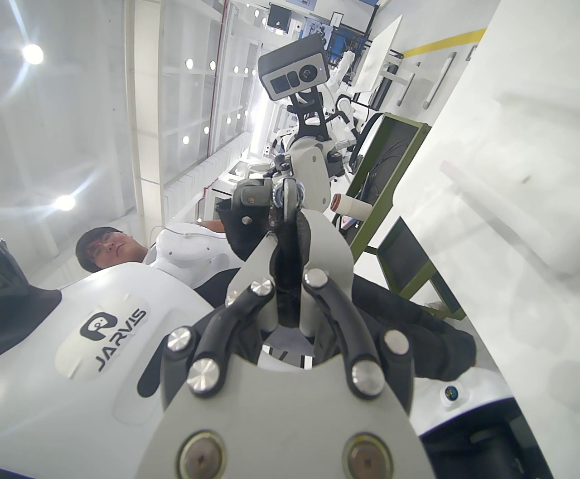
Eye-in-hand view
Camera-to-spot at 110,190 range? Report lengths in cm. about 422.1 centimeters
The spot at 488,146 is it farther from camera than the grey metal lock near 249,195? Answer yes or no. yes
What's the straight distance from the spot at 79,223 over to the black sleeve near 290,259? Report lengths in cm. about 529.1 centimeters
